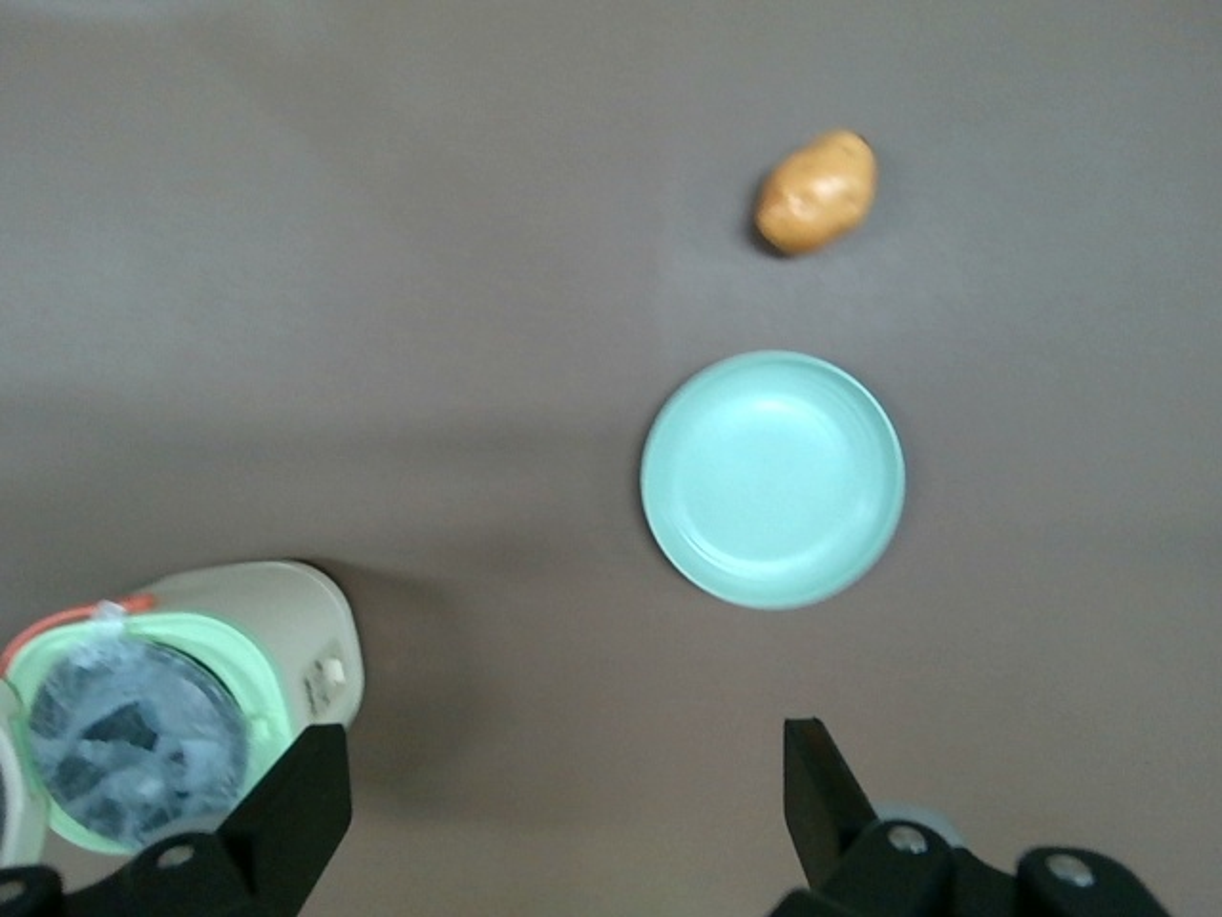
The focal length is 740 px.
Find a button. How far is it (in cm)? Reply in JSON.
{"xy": [329, 671], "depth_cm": 54.2}
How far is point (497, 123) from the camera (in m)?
0.556
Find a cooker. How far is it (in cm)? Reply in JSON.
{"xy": [182, 700], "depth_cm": 44.6}
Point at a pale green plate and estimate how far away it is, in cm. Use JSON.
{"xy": [772, 480], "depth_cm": 57.8}
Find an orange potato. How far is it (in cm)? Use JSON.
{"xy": [816, 193], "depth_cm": 50.1}
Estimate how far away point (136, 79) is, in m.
0.564
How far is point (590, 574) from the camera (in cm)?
60.7
